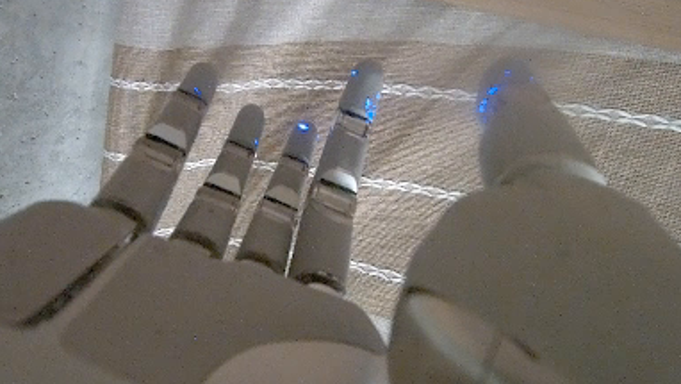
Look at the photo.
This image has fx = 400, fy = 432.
Can you see whether the surface at 82,118 or the surface at 50,31 is farther from the camera? Answer in JSON.
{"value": "surface at 82,118"}
Distance between the surface at 82,118 and the surface at 16,179 please
Report lengths in centimetres. Answer in JSON.
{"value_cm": 12.7}
Please report the distance between the lens and the surface at 186,22. Report lengths in centimetres. Answer in JSON.
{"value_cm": 50.7}
In this photo, does the surface at 651,63 lie less than 80 centimeters from the point the shot was taken from? Answer in JSON.
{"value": true}
Of the surface at 610,20 and the surface at 16,179, which lies nearer to the camera? Answer in JSON.
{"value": "surface at 610,20"}
How far is the surface at 225,0 from me, looking through this camera? Report lengths in centimetres. Answer in JSON.
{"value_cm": 49.7}
